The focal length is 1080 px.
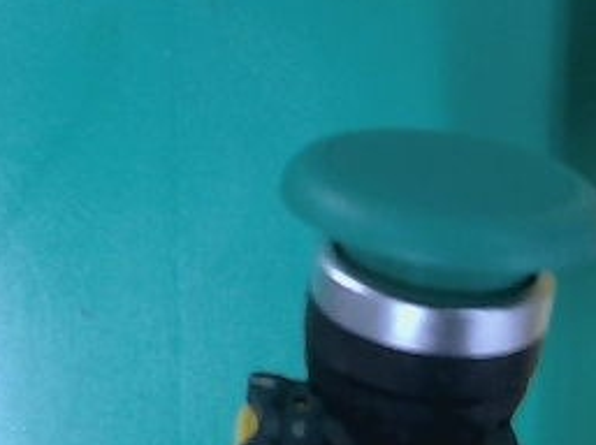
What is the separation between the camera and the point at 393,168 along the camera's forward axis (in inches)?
5.89

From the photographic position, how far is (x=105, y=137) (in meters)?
0.249

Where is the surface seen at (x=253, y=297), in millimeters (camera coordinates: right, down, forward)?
(-10, 18, 256)

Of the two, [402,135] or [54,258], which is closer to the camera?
[402,135]

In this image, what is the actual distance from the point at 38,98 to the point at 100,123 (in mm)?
15

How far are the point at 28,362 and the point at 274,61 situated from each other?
93mm

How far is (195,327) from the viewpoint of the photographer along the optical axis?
0.257 m

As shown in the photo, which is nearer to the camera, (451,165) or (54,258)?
(451,165)

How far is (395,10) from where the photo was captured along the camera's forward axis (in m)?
0.245

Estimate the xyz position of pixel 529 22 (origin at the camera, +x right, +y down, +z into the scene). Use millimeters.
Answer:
(53, -46, 246)

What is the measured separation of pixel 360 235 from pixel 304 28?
11.9 cm

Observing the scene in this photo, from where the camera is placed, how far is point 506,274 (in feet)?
0.446

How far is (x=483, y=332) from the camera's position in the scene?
13.2 centimetres

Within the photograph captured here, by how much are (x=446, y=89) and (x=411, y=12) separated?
19 mm

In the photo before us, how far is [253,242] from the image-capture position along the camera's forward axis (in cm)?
25.4

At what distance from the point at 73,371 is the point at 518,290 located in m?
0.148

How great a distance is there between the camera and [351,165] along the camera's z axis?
0.149 meters

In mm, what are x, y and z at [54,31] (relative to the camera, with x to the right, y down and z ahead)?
(-55, -43, 245)

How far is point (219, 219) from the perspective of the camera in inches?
9.95

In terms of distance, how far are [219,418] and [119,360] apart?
0.091ft
